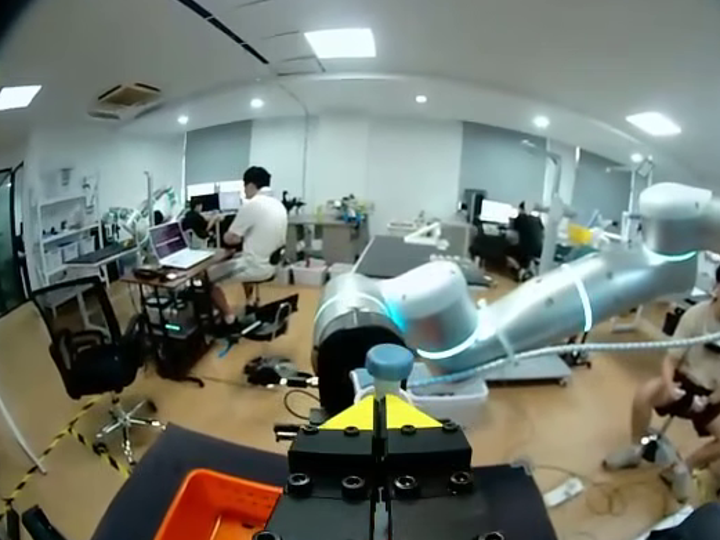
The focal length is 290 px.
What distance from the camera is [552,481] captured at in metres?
0.899

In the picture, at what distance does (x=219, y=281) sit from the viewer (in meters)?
2.149

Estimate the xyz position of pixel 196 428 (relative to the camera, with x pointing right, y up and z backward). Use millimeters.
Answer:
(-904, -838, -1243)

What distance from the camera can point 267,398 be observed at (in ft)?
5.196

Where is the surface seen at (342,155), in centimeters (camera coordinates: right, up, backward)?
(-30.8, 187.7, -454.2)

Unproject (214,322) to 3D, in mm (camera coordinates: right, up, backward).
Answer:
(-1266, -436, -2303)

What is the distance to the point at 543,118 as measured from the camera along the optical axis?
125.38 inches

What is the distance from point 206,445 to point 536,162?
5.800 meters

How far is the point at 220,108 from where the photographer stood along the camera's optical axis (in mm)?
3683

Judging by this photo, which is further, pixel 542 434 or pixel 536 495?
pixel 542 434

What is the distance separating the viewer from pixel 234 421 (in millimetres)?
1352

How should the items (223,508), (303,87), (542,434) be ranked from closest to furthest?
(223,508), (542,434), (303,87)

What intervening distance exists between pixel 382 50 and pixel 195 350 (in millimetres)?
3191

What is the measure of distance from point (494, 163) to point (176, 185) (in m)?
6.127

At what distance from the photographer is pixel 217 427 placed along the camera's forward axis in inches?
50.64

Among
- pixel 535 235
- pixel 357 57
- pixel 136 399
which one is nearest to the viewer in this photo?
pixel 136 399

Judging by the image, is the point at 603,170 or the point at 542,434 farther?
the point at 603,170

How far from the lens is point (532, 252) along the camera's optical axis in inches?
145.32

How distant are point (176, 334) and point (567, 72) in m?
4.240

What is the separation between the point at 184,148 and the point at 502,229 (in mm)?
6309

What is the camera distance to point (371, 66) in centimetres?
275.1

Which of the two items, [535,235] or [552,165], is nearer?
[535,235]

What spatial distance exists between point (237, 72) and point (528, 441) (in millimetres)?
4250
